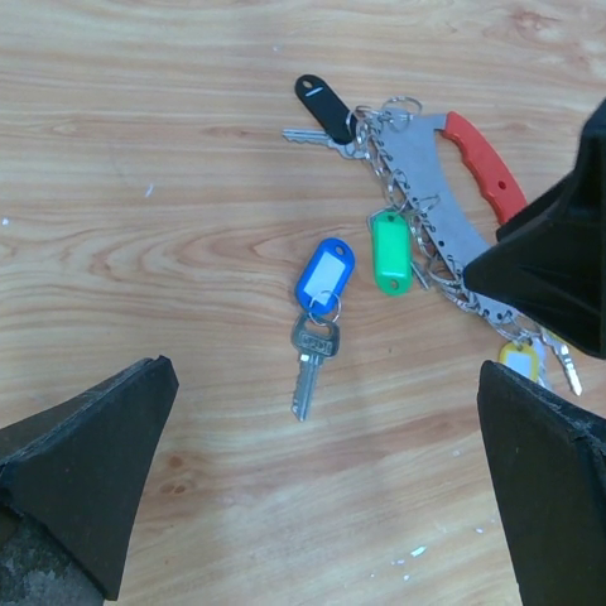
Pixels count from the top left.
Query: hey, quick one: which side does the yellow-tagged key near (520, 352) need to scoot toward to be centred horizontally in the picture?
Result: left
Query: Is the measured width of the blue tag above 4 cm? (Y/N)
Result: N
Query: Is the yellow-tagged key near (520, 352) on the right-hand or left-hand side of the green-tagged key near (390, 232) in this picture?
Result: right
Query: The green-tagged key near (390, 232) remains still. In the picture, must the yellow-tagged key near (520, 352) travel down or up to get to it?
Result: up
